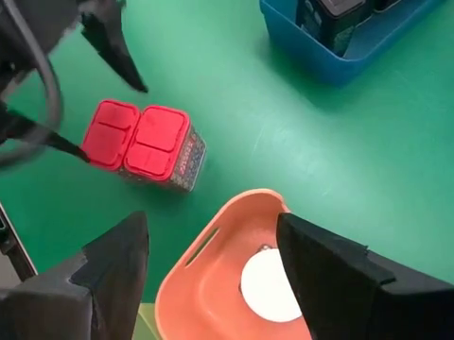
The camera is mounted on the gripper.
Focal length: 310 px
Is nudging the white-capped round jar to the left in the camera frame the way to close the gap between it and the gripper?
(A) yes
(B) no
(A) yes
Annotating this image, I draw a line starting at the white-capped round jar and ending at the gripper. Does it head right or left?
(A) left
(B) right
(A) left
